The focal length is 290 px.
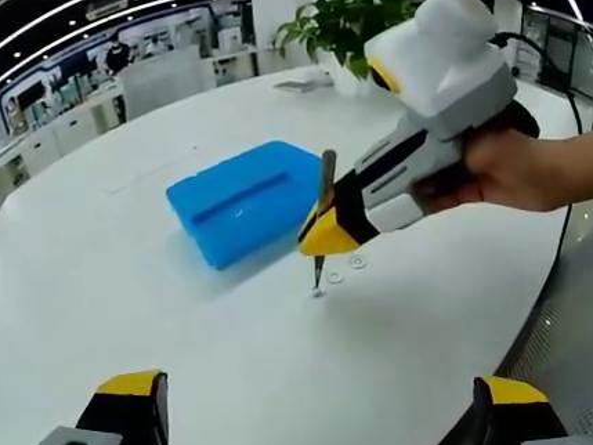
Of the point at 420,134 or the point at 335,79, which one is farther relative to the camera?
the point at 335,79

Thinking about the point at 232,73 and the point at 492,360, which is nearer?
the point at 492,360

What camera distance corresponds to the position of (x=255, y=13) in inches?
113.09

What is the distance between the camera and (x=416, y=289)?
0.243 meters

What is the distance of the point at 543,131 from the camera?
1.716 feet

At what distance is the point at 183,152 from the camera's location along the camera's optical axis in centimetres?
55.0

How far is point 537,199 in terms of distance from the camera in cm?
14.1

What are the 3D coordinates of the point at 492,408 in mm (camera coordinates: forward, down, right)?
(63, 59, 61)

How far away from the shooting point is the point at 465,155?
5.67 inches

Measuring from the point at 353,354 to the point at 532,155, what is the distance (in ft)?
0.621

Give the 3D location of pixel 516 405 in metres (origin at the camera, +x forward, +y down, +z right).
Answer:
(0.060, 0.059, 0.069)

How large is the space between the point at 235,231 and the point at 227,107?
2.011 feet

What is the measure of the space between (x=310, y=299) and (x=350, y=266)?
0.053 m

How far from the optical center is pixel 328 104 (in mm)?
681

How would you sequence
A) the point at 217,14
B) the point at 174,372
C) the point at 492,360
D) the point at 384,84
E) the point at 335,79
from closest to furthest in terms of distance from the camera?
the point at 384,84
the point at 492,360
the point at 174,372
the point at 335,79
the point at 217,14

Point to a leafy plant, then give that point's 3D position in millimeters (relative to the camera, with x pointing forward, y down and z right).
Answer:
(349,15), at (535, -472, 106)

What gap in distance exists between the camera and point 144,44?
3938mm

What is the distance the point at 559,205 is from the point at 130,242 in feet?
1.487
